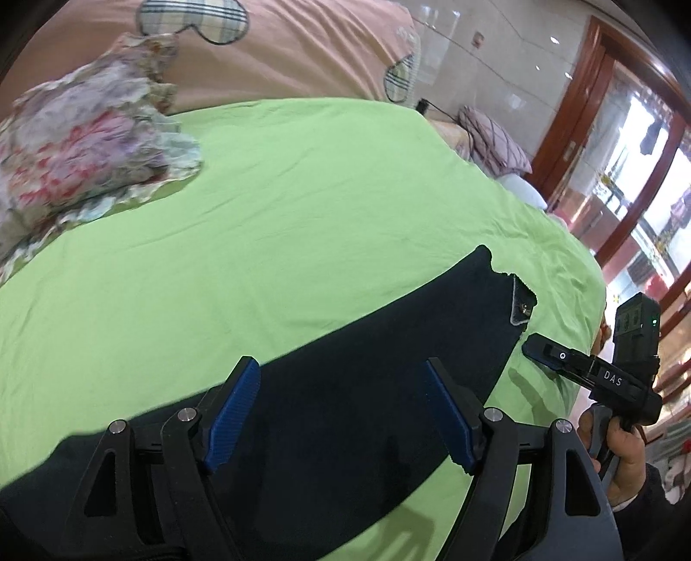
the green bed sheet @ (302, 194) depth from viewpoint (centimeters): 33.6
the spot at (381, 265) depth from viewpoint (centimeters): 29.1
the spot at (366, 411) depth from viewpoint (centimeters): 18.1
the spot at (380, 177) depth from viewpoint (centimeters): 40.8
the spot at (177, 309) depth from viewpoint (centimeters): 20.4
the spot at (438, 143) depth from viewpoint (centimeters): 58.8
